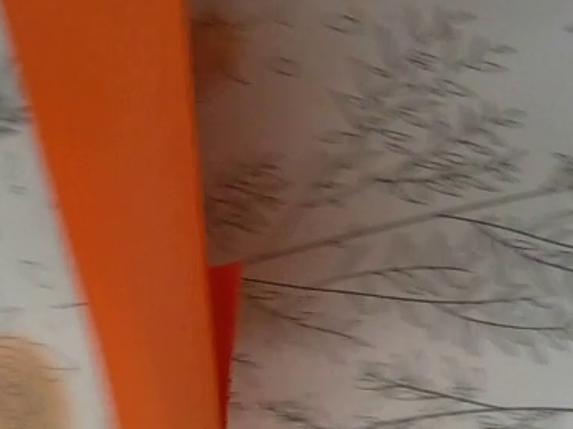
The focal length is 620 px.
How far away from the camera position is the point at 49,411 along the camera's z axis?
0.567ft

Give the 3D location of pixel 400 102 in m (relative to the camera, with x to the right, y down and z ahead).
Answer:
(0.024, -0.024, 0.138)

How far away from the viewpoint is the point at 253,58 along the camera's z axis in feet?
0.478

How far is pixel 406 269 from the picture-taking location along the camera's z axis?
5.54 inches

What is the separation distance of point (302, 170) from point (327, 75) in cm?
2.2

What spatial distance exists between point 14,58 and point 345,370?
12.1cm

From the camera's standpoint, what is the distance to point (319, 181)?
5.68 inches

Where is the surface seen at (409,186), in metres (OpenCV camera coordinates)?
(0.026, -0.006, 0.139)

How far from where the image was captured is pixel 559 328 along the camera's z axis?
13.4 centimetres

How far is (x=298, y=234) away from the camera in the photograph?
5.78 inches

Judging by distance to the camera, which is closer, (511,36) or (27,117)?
(511,36)

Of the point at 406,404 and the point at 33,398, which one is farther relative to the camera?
the point at 33,398

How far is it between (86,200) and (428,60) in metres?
0.090

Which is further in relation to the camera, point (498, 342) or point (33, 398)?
point (33, 398)

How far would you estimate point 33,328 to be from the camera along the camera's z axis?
0.171 m

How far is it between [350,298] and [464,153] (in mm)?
40

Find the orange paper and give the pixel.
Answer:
[116,191]

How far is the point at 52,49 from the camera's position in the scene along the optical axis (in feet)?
0.511
